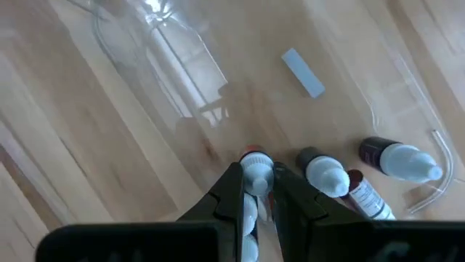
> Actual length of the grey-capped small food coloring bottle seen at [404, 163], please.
43 mm
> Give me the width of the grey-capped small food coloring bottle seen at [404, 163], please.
17 mm
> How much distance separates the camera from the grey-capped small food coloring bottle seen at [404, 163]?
115 mm
